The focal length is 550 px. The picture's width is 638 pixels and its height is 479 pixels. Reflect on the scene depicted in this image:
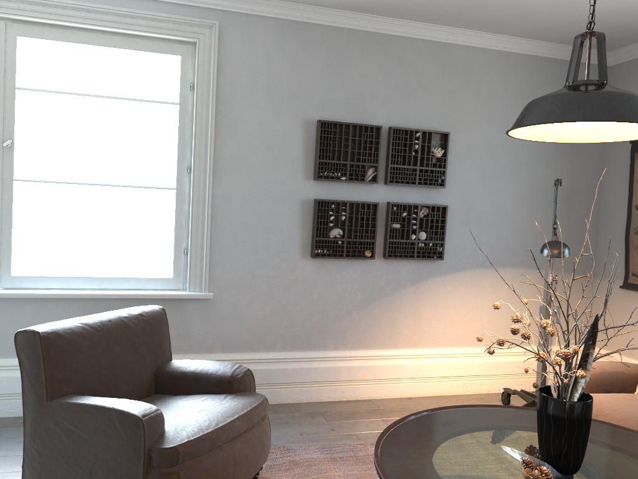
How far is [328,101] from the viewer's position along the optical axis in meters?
3.88

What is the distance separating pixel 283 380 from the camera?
3.86 metres

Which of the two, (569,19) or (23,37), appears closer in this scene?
(23,37)

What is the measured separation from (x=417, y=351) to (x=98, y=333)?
2.41m

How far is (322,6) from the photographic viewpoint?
3.74 m

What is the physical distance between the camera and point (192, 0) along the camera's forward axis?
357 cm

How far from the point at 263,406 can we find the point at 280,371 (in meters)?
1.24

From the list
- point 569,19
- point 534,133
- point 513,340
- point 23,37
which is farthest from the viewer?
point 513,340

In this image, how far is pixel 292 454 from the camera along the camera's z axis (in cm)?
298

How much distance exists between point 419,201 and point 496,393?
164cm

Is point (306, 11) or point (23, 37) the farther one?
point (306, 11)

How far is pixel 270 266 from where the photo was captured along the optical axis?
3834mm

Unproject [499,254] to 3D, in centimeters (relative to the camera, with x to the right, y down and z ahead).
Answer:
(141, 15, 433)

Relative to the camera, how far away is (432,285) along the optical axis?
4182 mm

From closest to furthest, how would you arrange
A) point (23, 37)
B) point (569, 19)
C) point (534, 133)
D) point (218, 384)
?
1. point (534, 133)
2. point (218, 384)
3. point (23, 37)
4. point (569, 19)

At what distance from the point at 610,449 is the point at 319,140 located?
2.50 meters

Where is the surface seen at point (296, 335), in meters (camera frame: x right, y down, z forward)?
(-0.16, 0.70, 3.91)

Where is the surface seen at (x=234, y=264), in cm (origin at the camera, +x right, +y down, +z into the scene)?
(-58, 19, 377)

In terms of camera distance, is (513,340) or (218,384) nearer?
(218,384)

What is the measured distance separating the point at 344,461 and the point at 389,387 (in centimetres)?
119

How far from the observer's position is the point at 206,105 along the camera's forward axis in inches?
143

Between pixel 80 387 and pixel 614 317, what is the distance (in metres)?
3.91

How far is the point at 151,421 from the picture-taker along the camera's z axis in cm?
214
